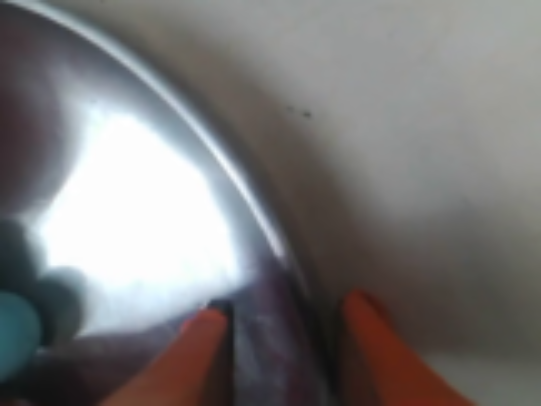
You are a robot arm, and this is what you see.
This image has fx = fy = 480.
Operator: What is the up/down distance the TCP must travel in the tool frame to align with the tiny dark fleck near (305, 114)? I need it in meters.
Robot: 0.049 metres up
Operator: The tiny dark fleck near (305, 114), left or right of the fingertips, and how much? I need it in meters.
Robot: 0.006 metres to the right
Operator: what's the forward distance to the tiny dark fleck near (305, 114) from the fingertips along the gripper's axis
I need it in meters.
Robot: 0.032 metres
